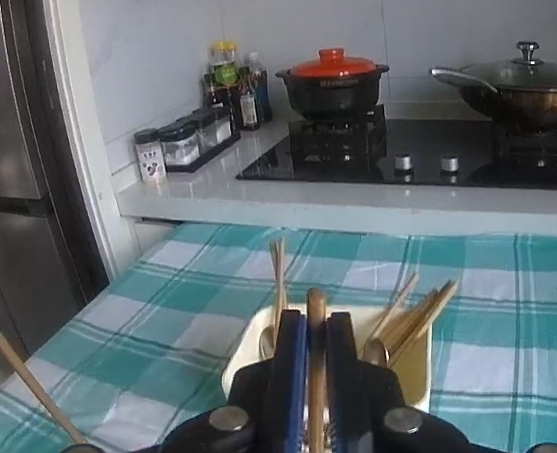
Between the point at (x=533, y=316) and the point at (x=87, y=138), the lens is nearest to the point at (x=533, y=316).
Between the point at (x=37, y=214) and the point at (x=1, y=34), the lens is nearest to the point at (x=1, y=34).
Between the point at (x=361, y=36) and the point at (x=134, y=240), the lens is nearest to the point at (x=134, y=240).
The point at (x=472, y=58) is at a depth of 111 cm.
